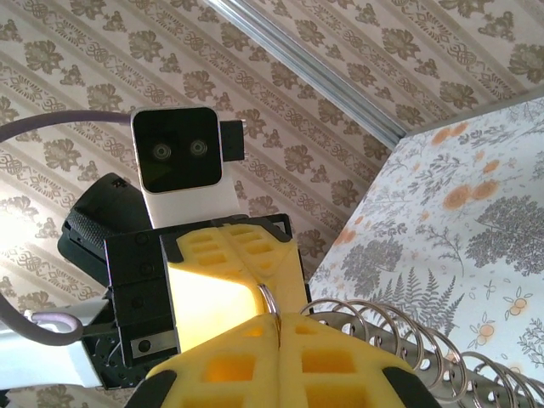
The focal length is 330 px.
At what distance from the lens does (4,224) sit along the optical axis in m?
0.65

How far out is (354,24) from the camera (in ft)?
1.89

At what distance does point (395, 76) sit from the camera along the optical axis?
632 mm

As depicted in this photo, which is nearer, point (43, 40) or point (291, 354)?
point (291, 354)

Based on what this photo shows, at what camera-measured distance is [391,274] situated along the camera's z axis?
0.47 metres

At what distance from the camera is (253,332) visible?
0.08 metres

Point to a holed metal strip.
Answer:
[399,336]

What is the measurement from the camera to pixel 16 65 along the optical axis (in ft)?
2.13

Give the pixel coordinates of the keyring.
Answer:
(270, 303)

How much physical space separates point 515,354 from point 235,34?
29.01 inches

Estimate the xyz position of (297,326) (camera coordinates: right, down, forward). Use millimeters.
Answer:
(6, 30, 82)

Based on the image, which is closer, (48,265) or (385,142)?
(48,265)

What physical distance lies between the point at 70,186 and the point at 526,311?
0.75 m

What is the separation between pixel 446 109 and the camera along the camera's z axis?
0.62 m

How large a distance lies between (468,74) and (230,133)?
1.653 feet

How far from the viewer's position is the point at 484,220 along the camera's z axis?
1.235 feet

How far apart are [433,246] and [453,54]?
30.2 cm

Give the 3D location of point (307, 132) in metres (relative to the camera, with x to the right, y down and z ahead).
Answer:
(0.076, -0.165, 0.768)

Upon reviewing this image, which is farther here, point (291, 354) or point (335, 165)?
point (335, 165)
